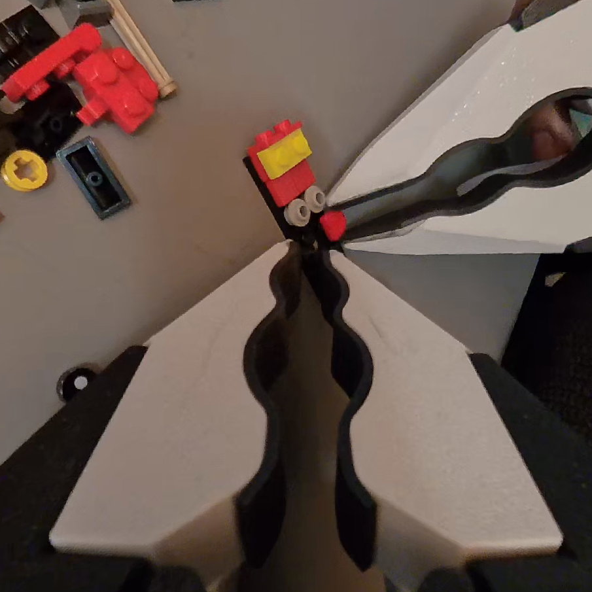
1. Of the two, the spot at pixel 468,35 and the spot at pixel 65,157, which is closest to the camera?
spot at pixel 65,157
2. Can you tell how far the spot at pixel 322,140 is from the camera in cm?
16.8
3. Can you tell me whether the spot at pixel 187,357 or the spot at pixel 581,588 is closer to the camera?
spot at pixel 581,588
4. The spot at pixel 116,580 or the spot at pixel 204,369: which one is nearer the camera?
spot at pixel 116,580
5. The spot at pixel 322,140 is how far from the spot at pixel 204,369 in cm?
10.2
